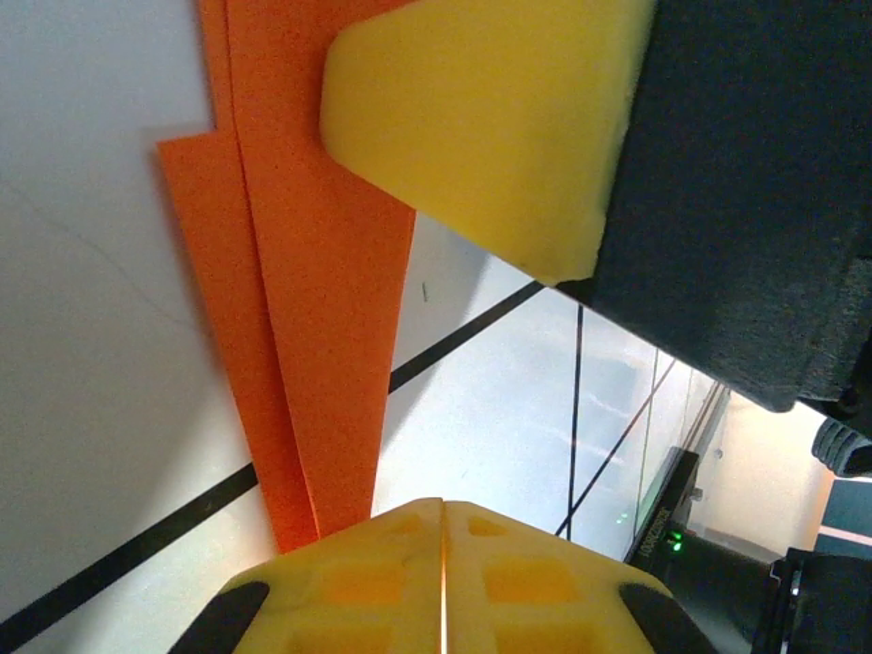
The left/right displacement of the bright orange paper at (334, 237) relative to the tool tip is 1.5 centimeters left.
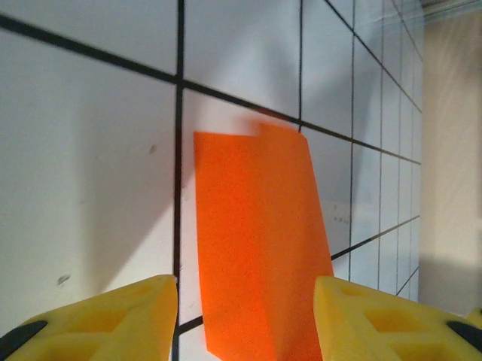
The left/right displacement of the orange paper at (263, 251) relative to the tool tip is 1.1 centimeters right.
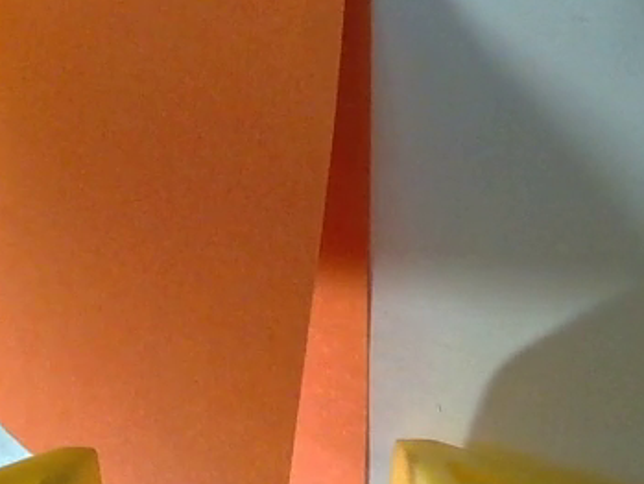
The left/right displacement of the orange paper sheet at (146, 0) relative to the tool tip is 1.4 centimeters left.
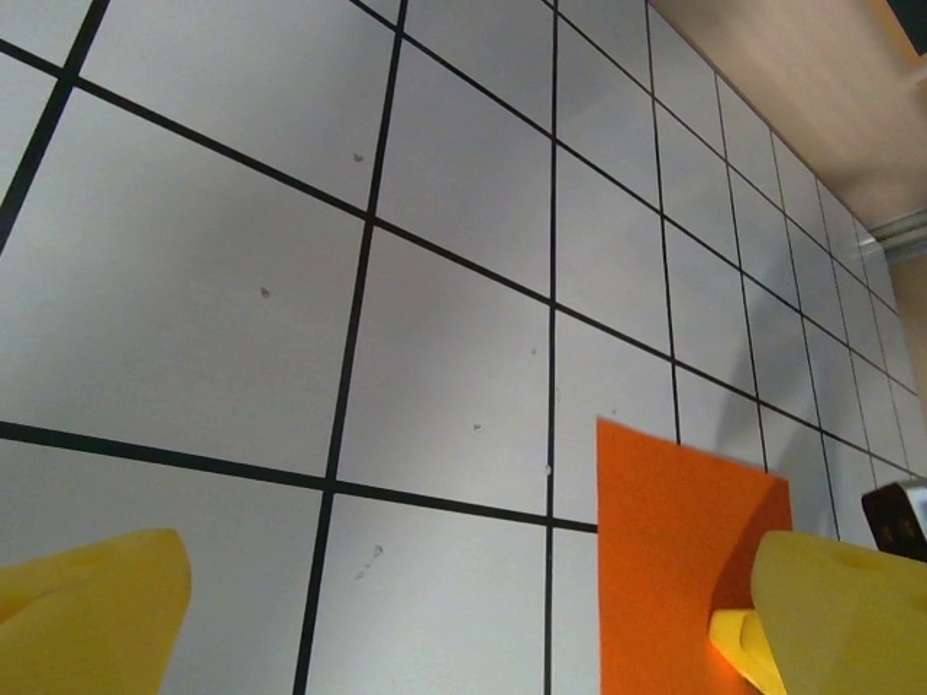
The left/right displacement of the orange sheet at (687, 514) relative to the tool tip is 11.6 centimeters right.
